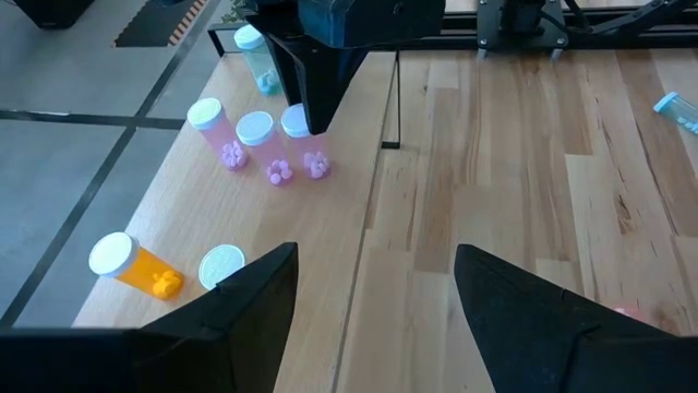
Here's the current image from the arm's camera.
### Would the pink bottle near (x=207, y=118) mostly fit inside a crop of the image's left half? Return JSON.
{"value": "yes"}

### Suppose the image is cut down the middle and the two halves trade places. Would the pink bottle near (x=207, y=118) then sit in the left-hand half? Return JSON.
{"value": "no"}

